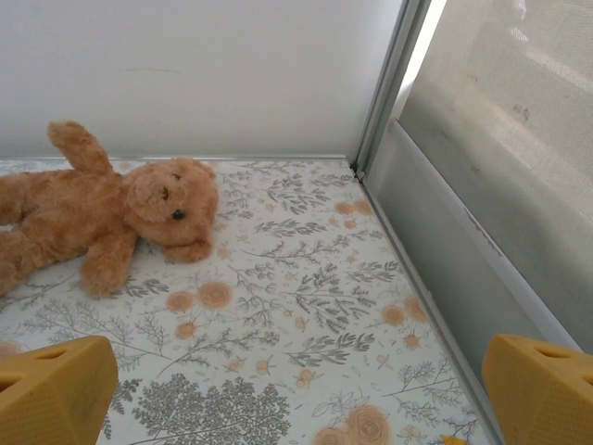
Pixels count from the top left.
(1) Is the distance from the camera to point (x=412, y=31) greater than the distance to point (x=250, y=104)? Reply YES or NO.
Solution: NO
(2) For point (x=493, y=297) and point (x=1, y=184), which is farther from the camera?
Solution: Point (x=493, y=297)
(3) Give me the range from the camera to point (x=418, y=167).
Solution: 64.8 centimetres
